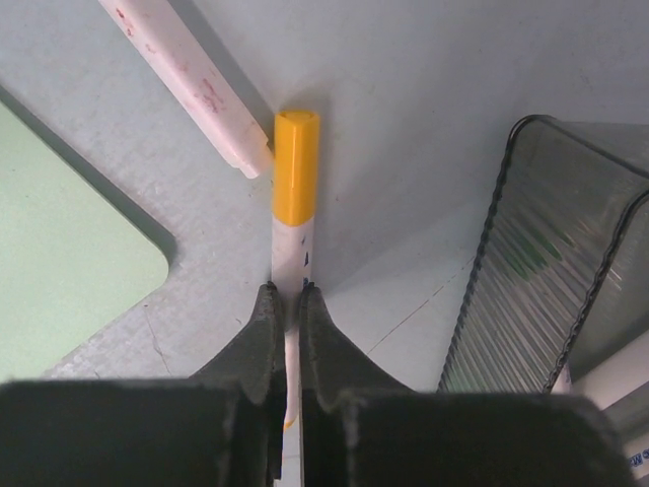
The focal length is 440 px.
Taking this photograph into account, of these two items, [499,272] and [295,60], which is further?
[499,272]

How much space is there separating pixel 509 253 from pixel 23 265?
15.2 cm

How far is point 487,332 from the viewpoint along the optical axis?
14.7 centimetres

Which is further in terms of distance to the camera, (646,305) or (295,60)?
(646,305)

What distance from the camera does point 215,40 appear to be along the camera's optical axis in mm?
108

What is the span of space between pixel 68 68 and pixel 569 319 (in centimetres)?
13.7

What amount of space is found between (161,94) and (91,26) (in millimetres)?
22

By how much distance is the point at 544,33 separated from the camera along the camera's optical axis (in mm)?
117

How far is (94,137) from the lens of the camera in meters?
0.117

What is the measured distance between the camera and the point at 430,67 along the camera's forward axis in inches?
4.65

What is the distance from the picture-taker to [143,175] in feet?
0.407

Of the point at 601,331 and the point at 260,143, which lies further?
the point at 601,331

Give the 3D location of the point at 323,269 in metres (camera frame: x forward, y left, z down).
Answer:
(0.148, 0.000, 0.009)

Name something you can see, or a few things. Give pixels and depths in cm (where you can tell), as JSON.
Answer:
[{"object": "yellow cap", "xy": [296, 167], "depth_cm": 11.8}, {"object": "ribbed clear tray", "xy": [554, 274]}]

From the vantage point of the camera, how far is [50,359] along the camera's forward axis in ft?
0.510

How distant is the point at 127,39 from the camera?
10.6 centimetres

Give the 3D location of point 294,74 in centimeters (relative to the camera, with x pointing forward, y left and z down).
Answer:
(11.5, 0.8, -4.5)

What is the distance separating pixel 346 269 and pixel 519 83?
0.246 ft
